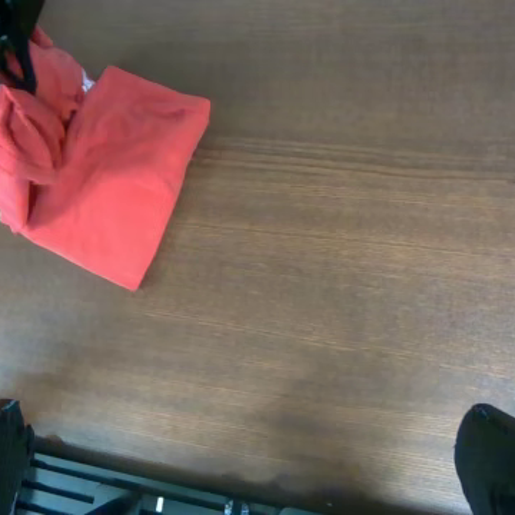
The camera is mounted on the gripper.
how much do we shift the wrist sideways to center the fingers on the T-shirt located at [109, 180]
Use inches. 5.6 inches to the left
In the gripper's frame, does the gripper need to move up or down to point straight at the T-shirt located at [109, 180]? down
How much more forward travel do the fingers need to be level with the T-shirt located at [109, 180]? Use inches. 16.0 inches
